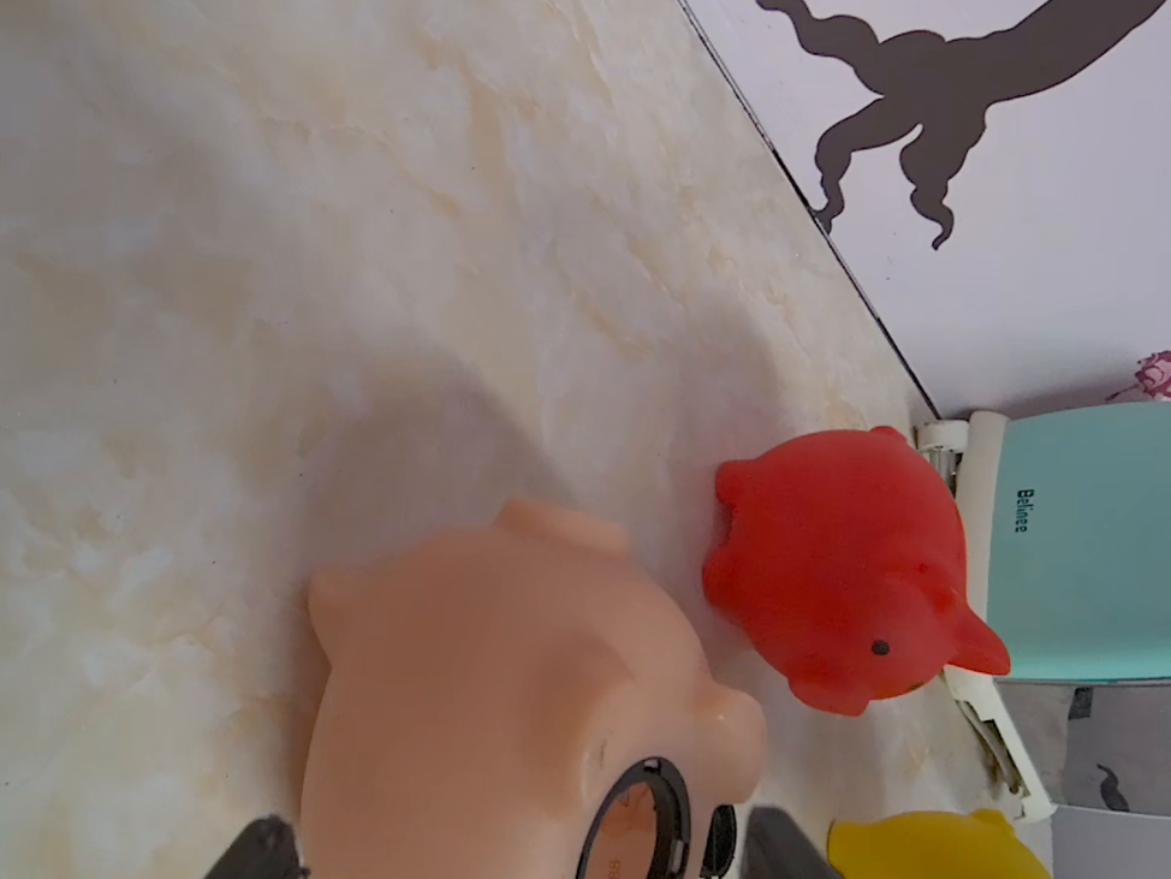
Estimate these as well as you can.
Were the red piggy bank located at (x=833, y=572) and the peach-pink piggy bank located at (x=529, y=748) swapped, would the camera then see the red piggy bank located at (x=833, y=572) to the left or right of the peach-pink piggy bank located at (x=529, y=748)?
Left.
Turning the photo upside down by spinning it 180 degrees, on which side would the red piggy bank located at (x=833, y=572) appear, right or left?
Left.
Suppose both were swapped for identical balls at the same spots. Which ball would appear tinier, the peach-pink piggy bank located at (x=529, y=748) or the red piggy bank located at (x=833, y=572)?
The red piggy bank.
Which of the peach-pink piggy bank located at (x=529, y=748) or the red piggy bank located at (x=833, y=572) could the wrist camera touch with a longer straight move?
The red piggy bank.
